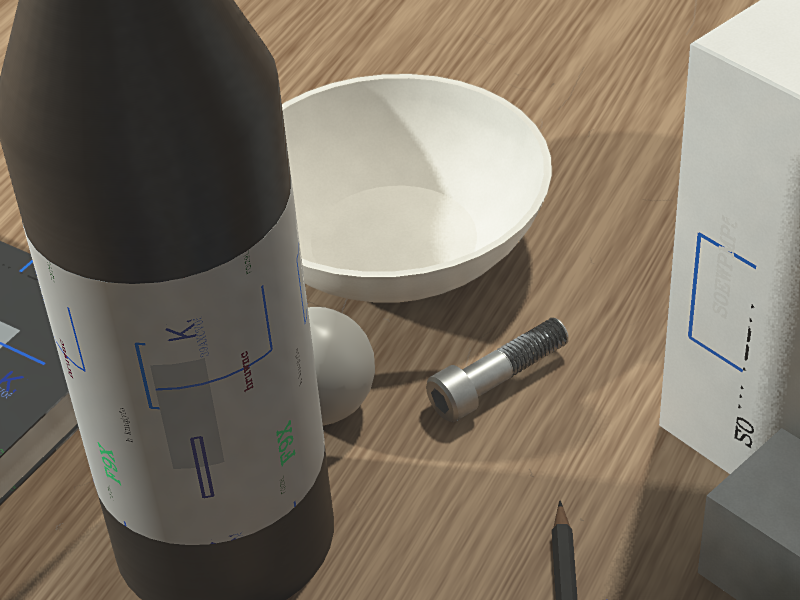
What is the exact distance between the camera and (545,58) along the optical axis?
757 millimetres

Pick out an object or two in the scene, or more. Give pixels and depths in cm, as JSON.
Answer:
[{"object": "bolt", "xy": [492, 370], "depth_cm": 59.1}]

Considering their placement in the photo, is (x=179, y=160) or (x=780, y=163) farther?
(x=780, y=163)

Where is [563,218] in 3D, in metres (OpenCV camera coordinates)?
(0.068, -0.034, 0.672)

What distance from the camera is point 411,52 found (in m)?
0.77

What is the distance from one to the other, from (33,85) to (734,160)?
0.21m

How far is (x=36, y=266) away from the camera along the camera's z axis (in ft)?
1.49

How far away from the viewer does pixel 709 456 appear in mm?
570

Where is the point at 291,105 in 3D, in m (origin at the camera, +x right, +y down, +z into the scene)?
(-0.045, -0.080, 0.672)

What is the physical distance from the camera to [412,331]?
2.060ft

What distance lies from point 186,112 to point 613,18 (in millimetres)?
414

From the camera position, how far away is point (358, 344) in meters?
0.57

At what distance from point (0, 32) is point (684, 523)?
43.5cm

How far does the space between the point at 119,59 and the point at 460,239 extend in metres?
0.28

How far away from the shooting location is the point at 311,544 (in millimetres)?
534

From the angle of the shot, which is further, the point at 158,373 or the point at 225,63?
the point at 158,373

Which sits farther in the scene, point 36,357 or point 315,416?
point 36,357

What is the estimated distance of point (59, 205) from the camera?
418 millimetres
